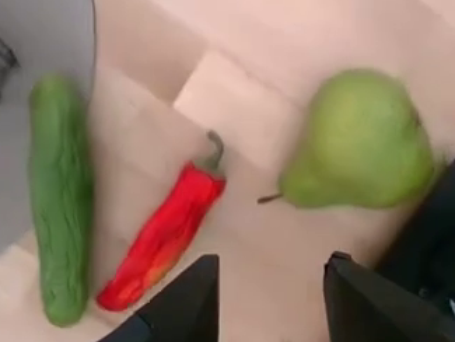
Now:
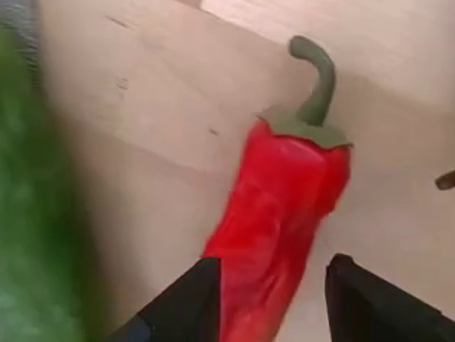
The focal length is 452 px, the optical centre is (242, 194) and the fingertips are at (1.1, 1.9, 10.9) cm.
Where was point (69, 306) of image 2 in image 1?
[81, 230]
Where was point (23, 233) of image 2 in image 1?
[71, 190]
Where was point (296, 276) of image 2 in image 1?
[193, 231]
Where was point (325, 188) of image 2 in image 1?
[211, 197]
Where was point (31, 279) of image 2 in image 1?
[68, 213]
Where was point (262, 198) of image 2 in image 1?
[185, 197]
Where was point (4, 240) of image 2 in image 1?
[62, 192]
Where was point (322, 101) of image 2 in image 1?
[217, 158]
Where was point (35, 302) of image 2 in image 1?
[67, 224]
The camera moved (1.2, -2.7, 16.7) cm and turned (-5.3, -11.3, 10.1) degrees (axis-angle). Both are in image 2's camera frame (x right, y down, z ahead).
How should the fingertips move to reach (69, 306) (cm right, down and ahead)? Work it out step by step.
Same point in image 1: (81, 230)
Lens distortion: small
Without the rotation = (81, 230) rotated by (5.3, 11.3, -10.1) degrees = (181, 206)
Shift in x = 181 − 69 = 112 px
Pixels from centre = 181 − 242 = -61 px
Depth = (focal length × move right − pixels from centre × move ahead) ÷ shift = (452 × 1.2 − (-61) × 16.7) ÷ 112 = (542.4 − (-1018.7)) ÷ 112 = 1561.1 ÷ 112 = 13.9 cm
Right of the camera = (x − centre x) × depth ÷ focal length = (69 − 242) × 13.9 ÷ 452 = -5.3 cm
Down from the camera = (y − centre y) × depth ÷ focal length = (306 − 194) × 13.9 ÷ 452 = 3.4 cm
Offset = (right, down, depth) − fingertips = (-5.3, 3.4, 13.9) − (1.1, 1.9, 10.9) = (-6.4, 1.5, 3.0) cm
Between the fingers? no
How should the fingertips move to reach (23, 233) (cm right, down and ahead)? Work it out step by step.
Same point in image 1: (71, 190)
Lens distortion: small
Without the rotation = (71, 190) rotated by (5.3, 11.3, -10.1) degrees = (165, 170)
Shift in x = 165 − 23 = 142 px
Pixels from centre = 165 − 242 = -77 px
Depth = (focal length × move right − pixels from centre × move ahead) ÷ shift = (452 × 1.2 − (-77) × 16.7) ÷ 142 = (542.4 − (-1285.9)) ÷ 142 = 1828.3 ÷ 142 = 12.9 cm
Right of the camera = (x − centre x) × depth ÷ focal length = (23 − 242) × 12.9 ÷ 452 = -6.3 cm
Down from the camera = (y − centre y) × depth ÷ focal length = (233 − 194) × 12.9 ÷ 452 = 1.1 cm
Offset = (right, down, depth) − fingertips = (-6.3, 1.1, 12.9) − (1.1, 1.9, 10.9) = (-7.4, -0.8, 2.0) cm
Between the fingers? no
